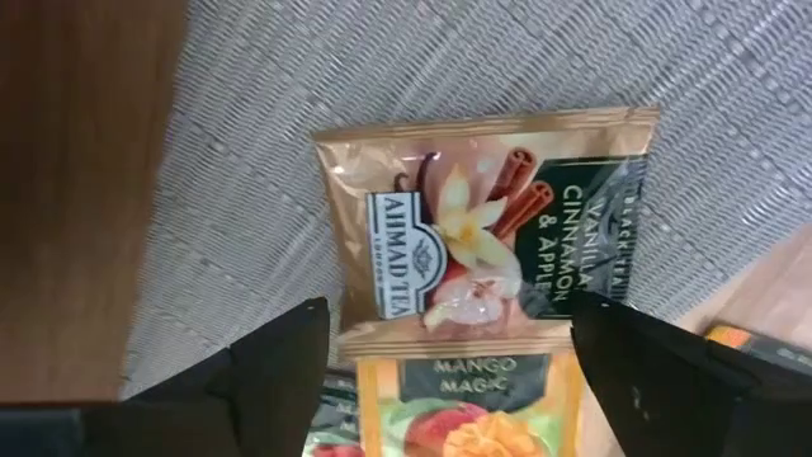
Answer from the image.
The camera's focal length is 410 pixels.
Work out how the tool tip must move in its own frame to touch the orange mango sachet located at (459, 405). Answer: right 0.1 in; down 1.0 in; back 0.4 in
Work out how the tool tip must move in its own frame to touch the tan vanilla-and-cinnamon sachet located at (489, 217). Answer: right 0.3 in; up 1.1 in; back 0.4 in
